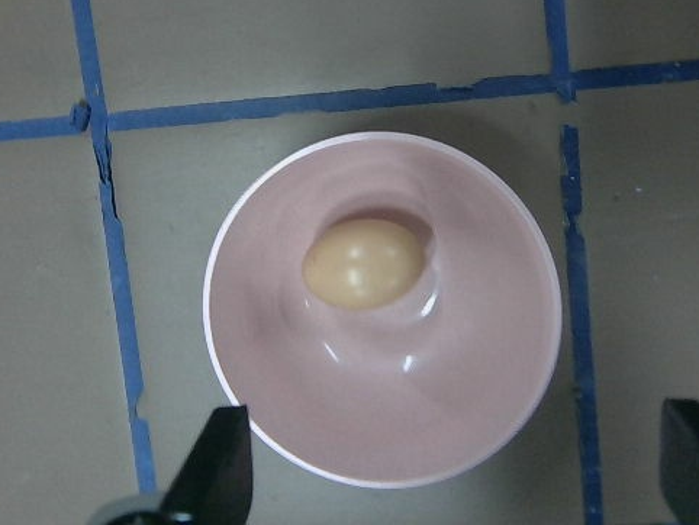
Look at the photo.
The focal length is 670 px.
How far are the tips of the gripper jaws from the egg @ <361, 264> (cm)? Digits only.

15.3

